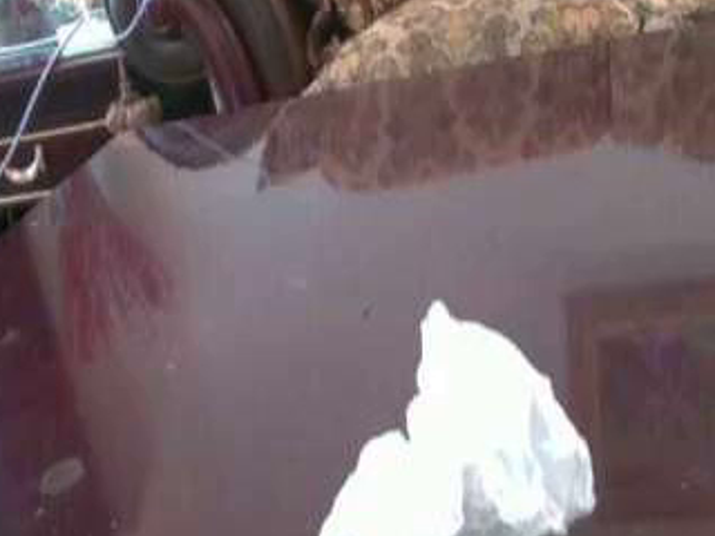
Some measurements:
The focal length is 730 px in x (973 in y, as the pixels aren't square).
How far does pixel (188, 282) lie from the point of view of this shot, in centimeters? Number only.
45.6
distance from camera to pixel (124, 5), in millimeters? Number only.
1207
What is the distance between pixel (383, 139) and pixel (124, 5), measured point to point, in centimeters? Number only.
75.2
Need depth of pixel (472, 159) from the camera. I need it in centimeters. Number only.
53.9
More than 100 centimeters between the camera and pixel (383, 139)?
No.
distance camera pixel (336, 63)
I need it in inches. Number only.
46.6
